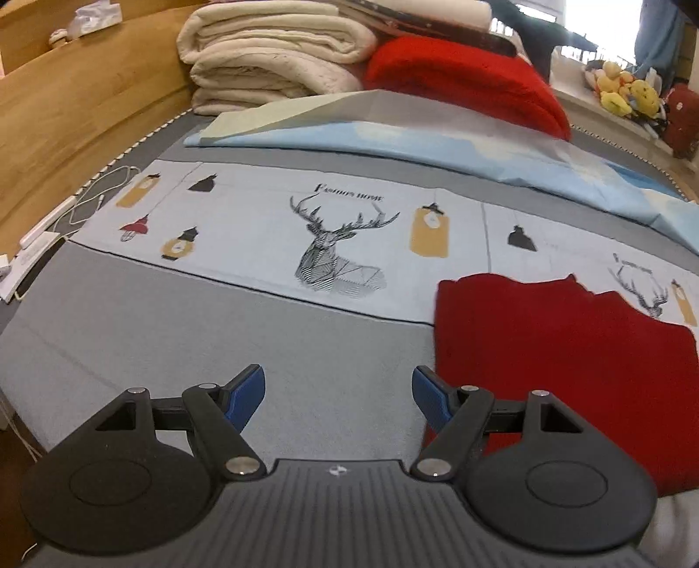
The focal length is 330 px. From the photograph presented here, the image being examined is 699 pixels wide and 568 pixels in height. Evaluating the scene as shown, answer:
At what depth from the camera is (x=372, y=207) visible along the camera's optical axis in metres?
0.540

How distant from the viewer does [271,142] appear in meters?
0.693

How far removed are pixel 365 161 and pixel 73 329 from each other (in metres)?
0.633

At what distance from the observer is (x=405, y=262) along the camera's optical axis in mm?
456

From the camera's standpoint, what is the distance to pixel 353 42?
66.6 cm

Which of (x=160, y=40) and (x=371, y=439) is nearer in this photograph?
(x=371, y=439)

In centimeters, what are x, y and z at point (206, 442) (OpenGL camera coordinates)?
(-3.2, -3.6, -6.7)

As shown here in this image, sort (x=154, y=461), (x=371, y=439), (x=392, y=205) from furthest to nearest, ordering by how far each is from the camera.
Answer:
(x=392, y=205) → (x=371, y=439) → (x=154, y=461)

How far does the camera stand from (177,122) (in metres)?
0.847

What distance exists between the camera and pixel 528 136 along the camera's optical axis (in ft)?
2.215

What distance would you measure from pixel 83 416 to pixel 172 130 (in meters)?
0.851

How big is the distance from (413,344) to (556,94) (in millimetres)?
1275

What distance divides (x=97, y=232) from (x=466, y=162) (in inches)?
31.40

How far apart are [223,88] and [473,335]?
0.941 meters

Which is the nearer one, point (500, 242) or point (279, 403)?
point (279, 403)

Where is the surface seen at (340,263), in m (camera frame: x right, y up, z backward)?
(-0.001, 0.040, -0.455)

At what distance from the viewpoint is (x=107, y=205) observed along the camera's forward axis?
57.0 centimetres

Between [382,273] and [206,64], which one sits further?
[206,64]

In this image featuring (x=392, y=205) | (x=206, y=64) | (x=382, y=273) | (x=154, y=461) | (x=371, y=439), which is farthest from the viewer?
(x=206, y=64)

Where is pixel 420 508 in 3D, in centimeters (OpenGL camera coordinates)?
(1.4, -3.9, -4.8)

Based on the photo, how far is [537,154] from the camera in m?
0.685

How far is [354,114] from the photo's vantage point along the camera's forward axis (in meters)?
0.700

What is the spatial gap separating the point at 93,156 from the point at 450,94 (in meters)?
0.939
